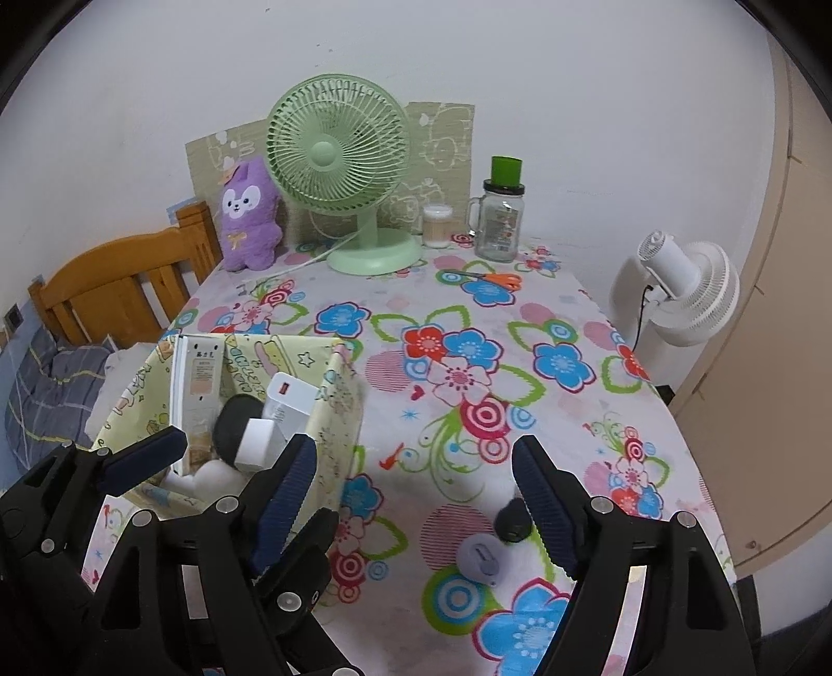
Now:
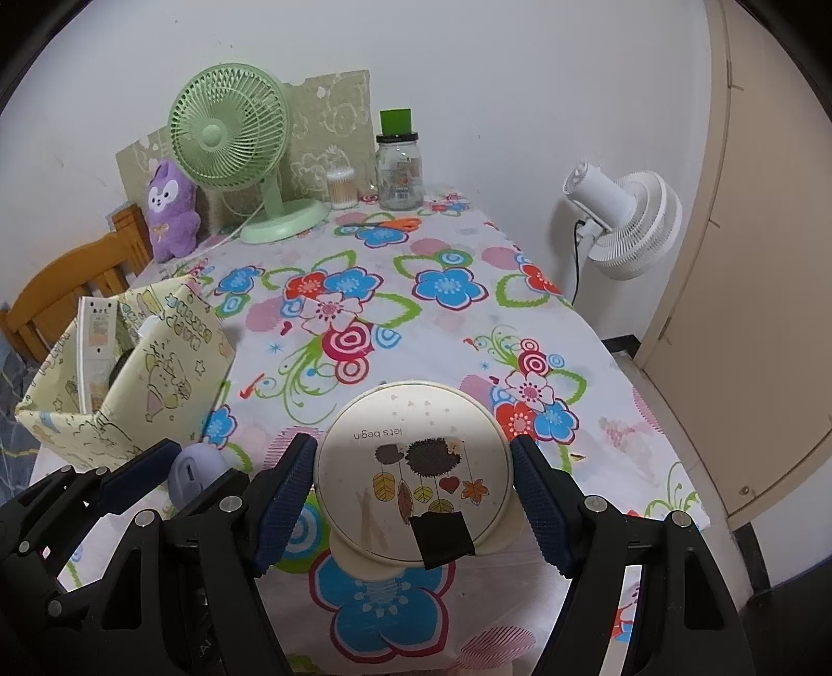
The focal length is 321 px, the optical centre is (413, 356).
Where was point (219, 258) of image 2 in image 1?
[307, 283]
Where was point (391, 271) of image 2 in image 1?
[509, 339]
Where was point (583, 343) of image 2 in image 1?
[667, 431]
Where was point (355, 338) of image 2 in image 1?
[490, 415]
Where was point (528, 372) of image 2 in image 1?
[631, 458]
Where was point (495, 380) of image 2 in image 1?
[609, 465]
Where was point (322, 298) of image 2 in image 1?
[447, 361]
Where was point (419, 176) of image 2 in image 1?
[517, 228]
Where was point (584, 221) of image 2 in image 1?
[652, 287]
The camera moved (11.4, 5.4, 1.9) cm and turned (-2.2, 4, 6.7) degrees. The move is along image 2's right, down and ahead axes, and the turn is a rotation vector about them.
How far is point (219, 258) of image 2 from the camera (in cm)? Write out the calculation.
Same point in image 1: (307, 283)
Lens distortion: too large to triangulate
Depth ≈ 46.2 cm
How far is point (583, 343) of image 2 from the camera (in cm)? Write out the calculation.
Same point in image 1: (667, 431)
Lens distortion: too large to triangulate
Depth ≈ 27.5 cm
